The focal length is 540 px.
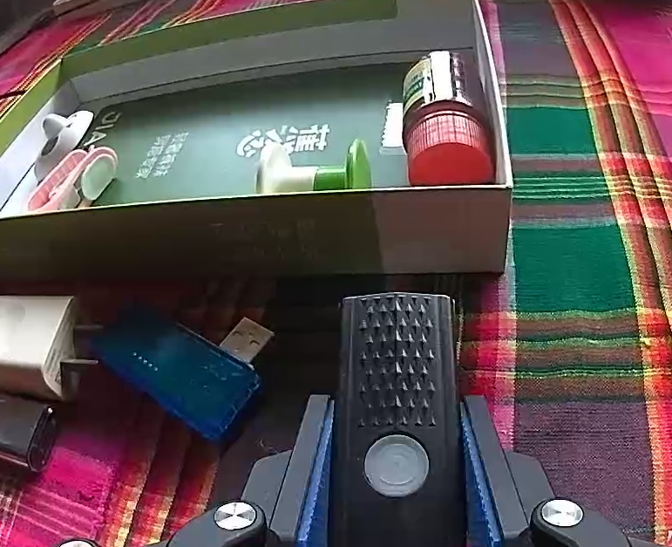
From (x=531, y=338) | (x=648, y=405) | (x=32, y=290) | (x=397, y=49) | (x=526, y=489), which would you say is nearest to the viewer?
(x=526, y=489)

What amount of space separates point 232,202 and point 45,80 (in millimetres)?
207

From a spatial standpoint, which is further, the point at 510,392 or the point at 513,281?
the point at 513,281

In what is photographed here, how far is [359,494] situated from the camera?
0.102 m

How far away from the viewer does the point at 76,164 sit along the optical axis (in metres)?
0.229

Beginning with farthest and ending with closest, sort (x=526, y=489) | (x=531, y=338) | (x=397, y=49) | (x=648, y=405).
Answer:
(x=397, y=49), (x=531, y=338), (x=648, y=405), (x=526, y=489)

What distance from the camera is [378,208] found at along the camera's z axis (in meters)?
0.147

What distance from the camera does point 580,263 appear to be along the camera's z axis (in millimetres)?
157

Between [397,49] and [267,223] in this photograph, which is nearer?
[267,223]

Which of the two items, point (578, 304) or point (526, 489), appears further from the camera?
point (578, 304)

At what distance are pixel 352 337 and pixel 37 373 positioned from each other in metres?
0.102

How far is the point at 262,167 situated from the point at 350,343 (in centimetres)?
6.5

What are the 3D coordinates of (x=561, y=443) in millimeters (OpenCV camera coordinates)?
(56, 43, 122)

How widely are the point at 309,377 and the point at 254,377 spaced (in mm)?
19

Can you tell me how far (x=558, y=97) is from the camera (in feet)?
0.726

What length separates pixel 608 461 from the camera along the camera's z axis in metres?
0.116

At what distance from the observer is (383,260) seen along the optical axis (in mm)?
163

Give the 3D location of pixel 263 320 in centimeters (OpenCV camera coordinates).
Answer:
(-2.3, 1.5, 16.7)

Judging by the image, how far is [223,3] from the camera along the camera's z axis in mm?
383

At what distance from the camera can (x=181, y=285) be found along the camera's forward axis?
183 millimetres

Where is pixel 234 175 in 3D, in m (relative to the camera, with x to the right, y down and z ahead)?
(-0.042, -0.040, 0.215)

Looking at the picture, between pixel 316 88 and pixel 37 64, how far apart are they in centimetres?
31.3

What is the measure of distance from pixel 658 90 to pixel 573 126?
0.062 metres
